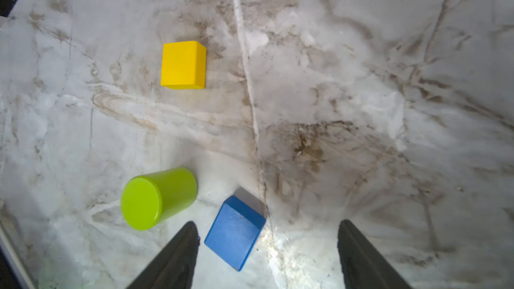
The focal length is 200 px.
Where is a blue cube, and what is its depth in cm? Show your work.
Location: (237, 226)
Edge pixels: (214, 222), (254, 242)
Size in pixels = sqrt((254 - 214)^2 + (242 - 222)^2) = 45 px
Physical size: about 2.9 cm
Depth = focal length * physical size / size in pixels = 200 * 2.9 / 45 = 12.9 cm
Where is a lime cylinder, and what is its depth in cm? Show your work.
Location: (161, 193)
Edge pixels: (146, 174), (169, 216)
Size in pixels = sqrt((169 - 146)^2 + (216 - 174)^2) = 48 px
Physical size: about 2.9 cm
Depth = focal length * physical size / size in pixels = 200 * 2.9 / 48 = 12.1 cm
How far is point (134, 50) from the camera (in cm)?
17.9
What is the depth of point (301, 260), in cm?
13.3
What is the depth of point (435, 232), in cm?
11.7
